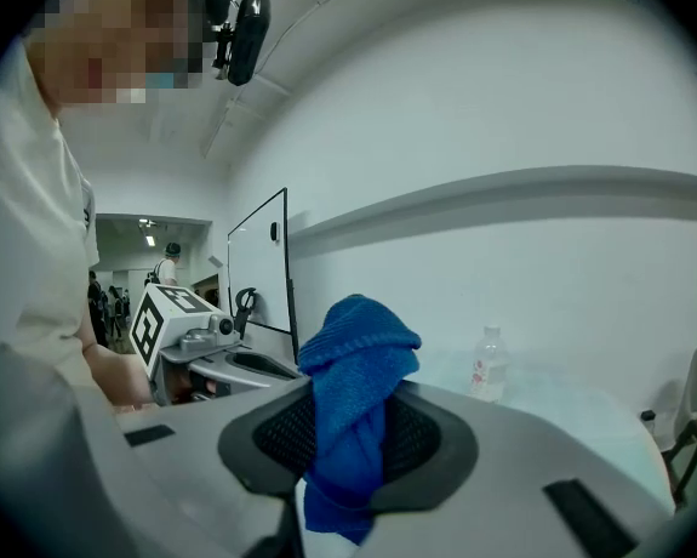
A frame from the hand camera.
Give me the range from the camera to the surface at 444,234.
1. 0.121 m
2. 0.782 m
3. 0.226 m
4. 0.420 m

2

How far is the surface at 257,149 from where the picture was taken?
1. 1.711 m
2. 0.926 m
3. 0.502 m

1

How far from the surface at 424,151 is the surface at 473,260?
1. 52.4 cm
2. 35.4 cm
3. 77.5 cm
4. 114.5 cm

1

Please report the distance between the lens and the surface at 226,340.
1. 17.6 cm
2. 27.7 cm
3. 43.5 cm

1

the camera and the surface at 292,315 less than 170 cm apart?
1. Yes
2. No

1

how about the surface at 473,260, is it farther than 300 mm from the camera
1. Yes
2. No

1

